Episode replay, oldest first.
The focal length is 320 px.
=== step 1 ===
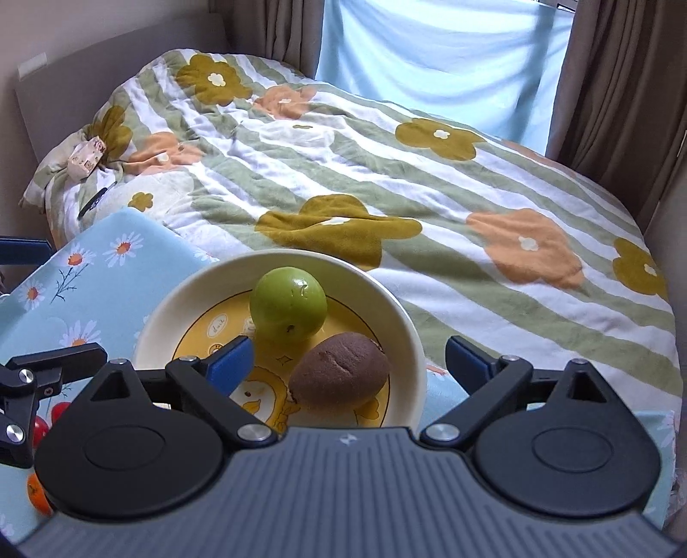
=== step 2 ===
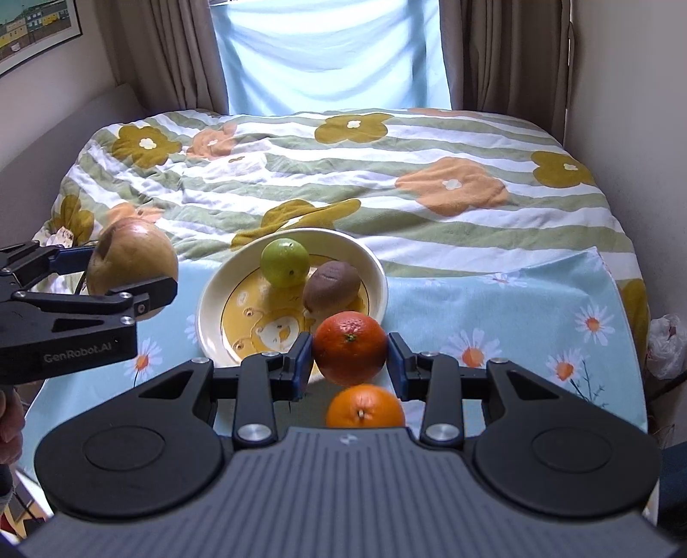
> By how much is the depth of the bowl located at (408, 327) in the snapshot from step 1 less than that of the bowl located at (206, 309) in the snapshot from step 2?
106 mm
